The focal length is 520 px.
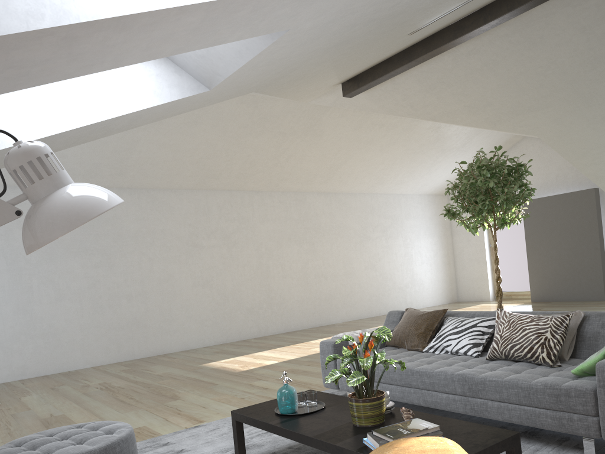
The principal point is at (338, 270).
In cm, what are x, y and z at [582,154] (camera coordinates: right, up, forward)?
(365, 173, 783)

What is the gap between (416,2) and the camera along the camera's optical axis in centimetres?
367

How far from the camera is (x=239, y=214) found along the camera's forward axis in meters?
9.77

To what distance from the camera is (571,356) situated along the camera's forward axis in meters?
3.41

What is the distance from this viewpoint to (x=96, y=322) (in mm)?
8117

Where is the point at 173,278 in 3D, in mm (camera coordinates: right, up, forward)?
(-2804, -129, 8921)

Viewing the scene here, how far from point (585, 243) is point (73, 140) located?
9.76 meters

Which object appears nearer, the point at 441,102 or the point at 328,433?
the point at 328,433

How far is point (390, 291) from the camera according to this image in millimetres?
12079

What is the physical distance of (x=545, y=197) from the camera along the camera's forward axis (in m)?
11.2

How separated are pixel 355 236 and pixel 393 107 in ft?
13.9

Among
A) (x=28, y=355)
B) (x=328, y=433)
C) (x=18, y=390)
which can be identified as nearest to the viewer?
(x=328, y=433)

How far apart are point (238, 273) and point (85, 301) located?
2.65 meters

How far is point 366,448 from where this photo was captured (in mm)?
2298

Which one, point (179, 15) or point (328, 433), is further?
point (328, 433)

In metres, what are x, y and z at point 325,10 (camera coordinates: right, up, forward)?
(-0.07, 1.41, 2.84)

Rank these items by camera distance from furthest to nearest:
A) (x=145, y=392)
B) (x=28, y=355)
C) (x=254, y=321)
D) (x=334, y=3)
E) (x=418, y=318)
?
(x=254, y=321) > (x=28, y=355) > (x=145, y=392) > (x=418, y=318) > (x=334, y=3)

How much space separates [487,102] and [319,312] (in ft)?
17.8

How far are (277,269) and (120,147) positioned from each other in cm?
376

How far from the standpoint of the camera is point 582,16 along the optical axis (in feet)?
17.4

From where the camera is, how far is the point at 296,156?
30.6 feet

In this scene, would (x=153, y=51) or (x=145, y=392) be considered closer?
(x=153, y=51)

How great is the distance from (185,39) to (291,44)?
115 centimetres
